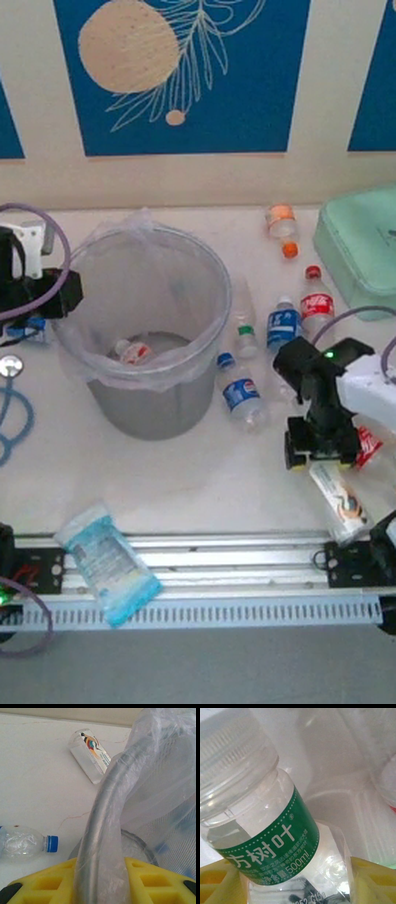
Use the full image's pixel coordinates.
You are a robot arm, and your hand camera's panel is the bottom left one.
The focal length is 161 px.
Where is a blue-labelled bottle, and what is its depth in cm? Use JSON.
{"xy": [5, 844], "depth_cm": 25.5}
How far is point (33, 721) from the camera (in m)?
0.420
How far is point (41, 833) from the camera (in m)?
0.325
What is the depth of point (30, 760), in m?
0.376
